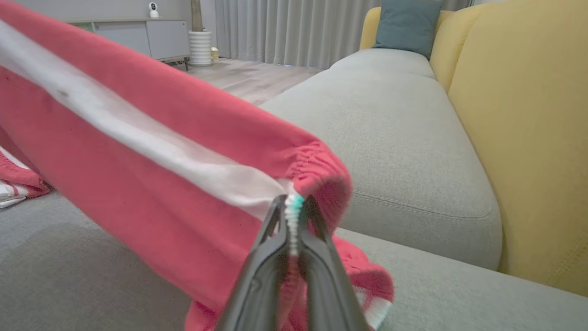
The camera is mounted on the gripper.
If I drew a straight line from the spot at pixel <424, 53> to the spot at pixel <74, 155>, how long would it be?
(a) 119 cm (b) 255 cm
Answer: (b)
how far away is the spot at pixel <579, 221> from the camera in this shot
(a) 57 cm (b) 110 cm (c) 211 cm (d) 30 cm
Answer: (d)
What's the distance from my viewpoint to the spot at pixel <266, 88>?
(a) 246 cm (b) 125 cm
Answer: (a)
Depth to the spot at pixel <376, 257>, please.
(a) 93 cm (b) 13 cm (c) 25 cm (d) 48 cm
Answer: (c)
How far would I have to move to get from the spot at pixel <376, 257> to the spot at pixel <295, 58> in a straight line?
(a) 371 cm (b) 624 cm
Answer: (a)
